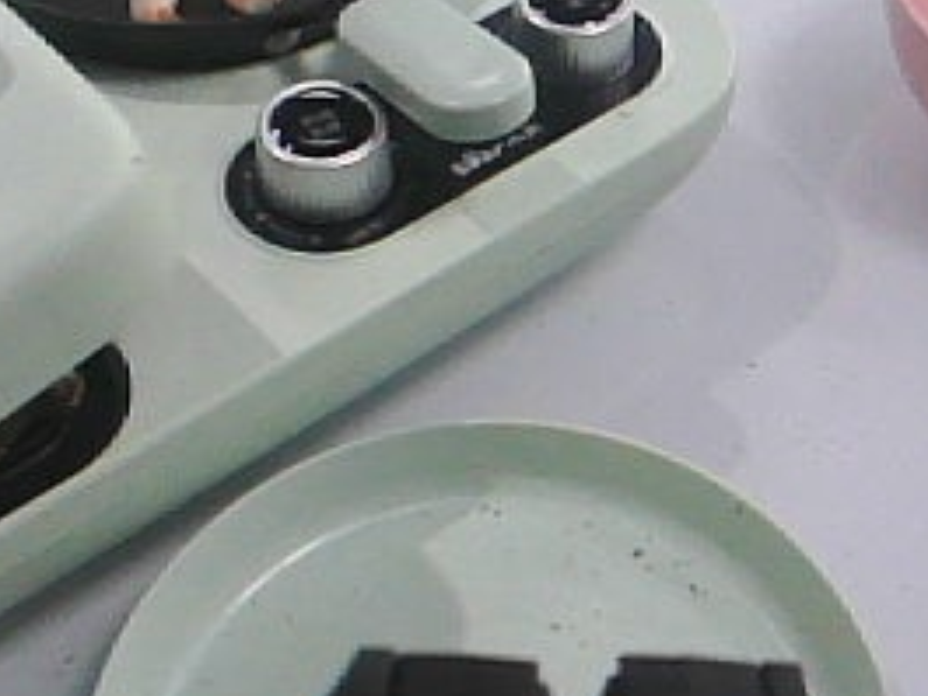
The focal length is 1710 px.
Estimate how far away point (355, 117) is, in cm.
43.2
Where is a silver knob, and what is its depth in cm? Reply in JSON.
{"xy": [323, 134], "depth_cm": 42.9}
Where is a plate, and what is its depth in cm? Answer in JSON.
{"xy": [558, 547], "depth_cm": 44.1}
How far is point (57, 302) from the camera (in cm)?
34.9
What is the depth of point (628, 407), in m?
0.478
